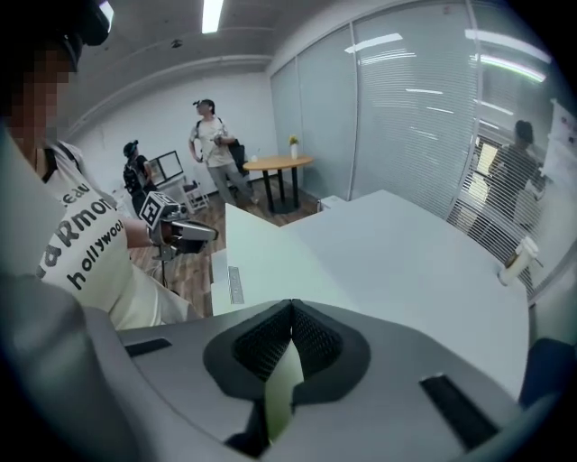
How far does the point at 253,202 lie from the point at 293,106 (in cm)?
178.9

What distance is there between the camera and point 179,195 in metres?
2.48

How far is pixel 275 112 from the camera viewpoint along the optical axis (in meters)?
2.30

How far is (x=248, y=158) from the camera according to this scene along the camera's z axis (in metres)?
2.79

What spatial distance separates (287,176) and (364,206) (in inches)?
103.73

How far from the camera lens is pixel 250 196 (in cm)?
229.7

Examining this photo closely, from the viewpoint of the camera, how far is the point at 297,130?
2.00m

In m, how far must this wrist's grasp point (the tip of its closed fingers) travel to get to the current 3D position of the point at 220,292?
0.25

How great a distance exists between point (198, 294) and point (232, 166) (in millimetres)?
1737

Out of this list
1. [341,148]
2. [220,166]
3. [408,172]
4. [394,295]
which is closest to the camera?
[394,295]

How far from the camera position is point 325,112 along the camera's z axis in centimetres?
137.2

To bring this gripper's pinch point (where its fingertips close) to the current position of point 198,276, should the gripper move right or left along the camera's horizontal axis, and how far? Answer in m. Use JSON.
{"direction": "left", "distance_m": 0.982}

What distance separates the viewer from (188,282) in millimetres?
1197

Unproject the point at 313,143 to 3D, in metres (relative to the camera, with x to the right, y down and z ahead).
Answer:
(0.319, -1.332, 1.818)

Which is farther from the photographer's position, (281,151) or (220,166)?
(281,151)

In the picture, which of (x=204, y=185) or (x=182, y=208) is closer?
(x=182, y=208)

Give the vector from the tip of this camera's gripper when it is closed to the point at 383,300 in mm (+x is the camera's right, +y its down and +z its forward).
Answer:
(228, 110, 168)

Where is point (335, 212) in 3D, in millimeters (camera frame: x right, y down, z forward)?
(197, -89, 593)

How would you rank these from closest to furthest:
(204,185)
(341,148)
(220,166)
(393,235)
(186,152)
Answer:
(393,235) → (341,148) → (220,166) → (186,152) → (204,185)

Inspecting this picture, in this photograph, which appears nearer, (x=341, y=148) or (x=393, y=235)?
(x=393, y=235)

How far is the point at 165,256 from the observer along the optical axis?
247mm

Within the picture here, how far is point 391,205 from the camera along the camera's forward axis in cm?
61.1

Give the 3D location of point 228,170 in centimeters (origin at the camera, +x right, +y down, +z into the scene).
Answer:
(-94.0, -92.5, 182.6)

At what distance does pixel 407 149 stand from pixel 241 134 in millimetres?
2921

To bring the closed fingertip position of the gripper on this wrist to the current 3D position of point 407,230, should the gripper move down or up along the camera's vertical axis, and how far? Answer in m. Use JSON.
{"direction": "up", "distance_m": 0.060}

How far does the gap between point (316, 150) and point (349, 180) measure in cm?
72.0

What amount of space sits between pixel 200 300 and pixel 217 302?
3.761ft
